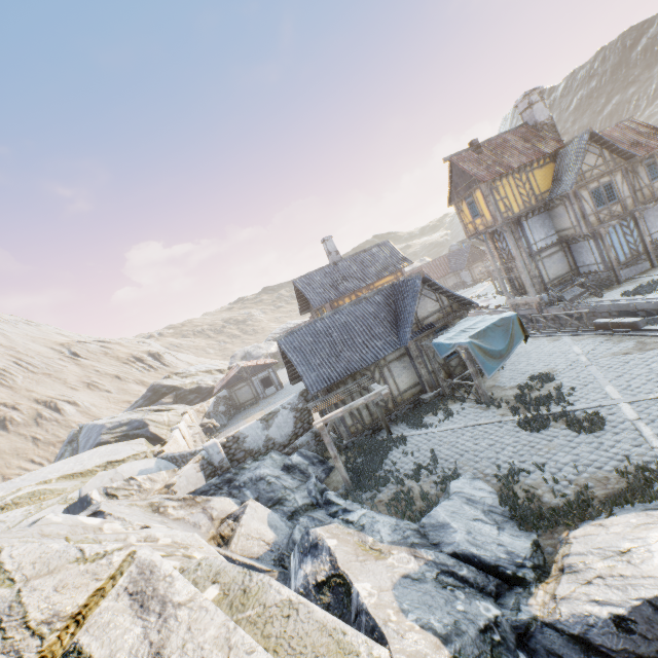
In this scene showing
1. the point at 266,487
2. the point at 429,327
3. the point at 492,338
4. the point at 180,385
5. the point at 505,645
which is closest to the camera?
the point at 505,645

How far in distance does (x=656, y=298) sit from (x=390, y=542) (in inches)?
754

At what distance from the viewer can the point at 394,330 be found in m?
17.8

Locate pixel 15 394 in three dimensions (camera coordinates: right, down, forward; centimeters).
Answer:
(-5073, 1058, 5331)

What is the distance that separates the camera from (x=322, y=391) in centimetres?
1612

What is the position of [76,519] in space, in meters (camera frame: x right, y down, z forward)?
(-5.39, 4.07, 7.02)

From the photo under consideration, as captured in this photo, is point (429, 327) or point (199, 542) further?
point (429, 327)

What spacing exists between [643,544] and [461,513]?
11.5ft

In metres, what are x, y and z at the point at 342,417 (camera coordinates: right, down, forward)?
(0.69, 4.40, 16.28)

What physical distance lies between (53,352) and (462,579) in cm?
8708

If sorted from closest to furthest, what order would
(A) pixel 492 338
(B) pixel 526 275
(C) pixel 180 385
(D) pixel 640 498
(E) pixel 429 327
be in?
(D) pixel 640 498 < (A) pixel 492 338 < (E) pixel 429 327 < (B) pixel 526 275 < (C) pixel 180 385

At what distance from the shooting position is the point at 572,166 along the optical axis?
2141cm

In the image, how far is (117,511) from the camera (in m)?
9.05

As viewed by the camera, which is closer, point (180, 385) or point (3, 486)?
point (3, 486)

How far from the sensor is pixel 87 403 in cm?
5528

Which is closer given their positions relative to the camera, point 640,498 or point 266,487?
point 640,498

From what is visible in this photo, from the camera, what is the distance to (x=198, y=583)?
5.23 meters

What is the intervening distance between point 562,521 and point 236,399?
33.7m

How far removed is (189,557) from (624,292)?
2517cm

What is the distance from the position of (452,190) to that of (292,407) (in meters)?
20.6

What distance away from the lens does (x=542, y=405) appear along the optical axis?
12.6 metres

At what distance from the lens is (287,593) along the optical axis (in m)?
5.24

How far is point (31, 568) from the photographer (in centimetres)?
399
